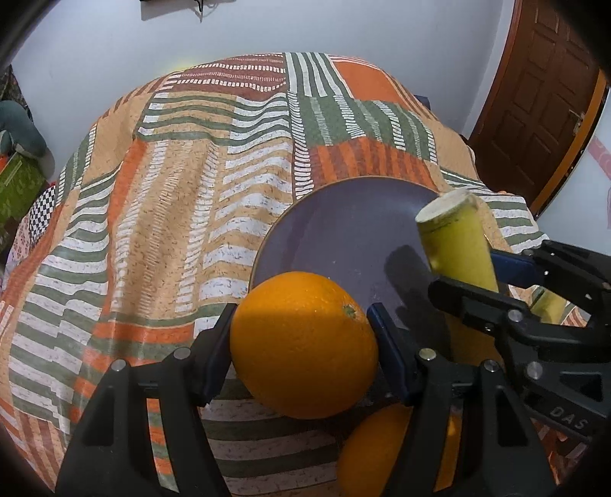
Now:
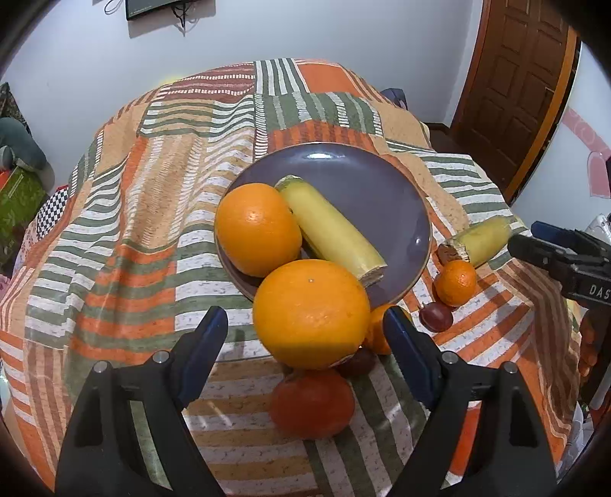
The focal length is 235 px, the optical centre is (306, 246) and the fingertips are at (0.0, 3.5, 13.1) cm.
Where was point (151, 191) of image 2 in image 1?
[148, 230]
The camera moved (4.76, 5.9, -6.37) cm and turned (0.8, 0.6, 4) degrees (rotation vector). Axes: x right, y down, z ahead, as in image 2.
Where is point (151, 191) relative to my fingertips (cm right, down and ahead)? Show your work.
In image 1: (148, 230)
Lens distortion: too large to triangulate
Depth ≈ 21.2 cm
Right of the camera ≈ -17.0 cm
Down from the camera ≈ -6.1 cm
From the fingertips = (right, down, depth) − fingertips = (-17.0, -6.1, 21.2) − (0.0, 3.5, 13.1) = (-17.0, -9.6, 8.1) cm
Is that point where the fingertips would close? no
